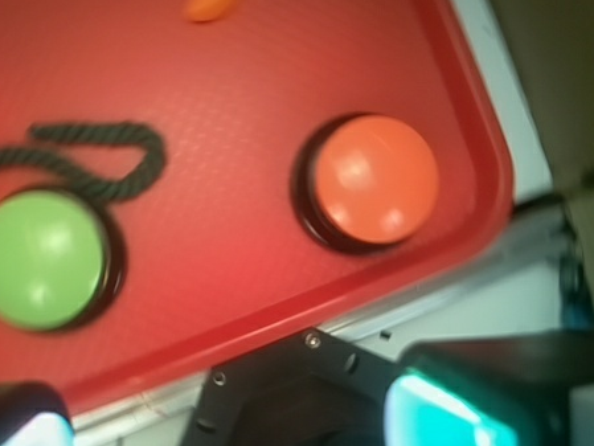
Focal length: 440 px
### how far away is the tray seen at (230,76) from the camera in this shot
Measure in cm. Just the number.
27

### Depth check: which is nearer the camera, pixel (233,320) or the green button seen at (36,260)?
green button seen at (36,260)

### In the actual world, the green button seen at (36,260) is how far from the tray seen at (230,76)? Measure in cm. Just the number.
16

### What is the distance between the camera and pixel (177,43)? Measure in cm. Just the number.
27

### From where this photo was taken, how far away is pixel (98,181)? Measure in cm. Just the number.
25

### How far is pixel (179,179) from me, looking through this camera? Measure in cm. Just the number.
26

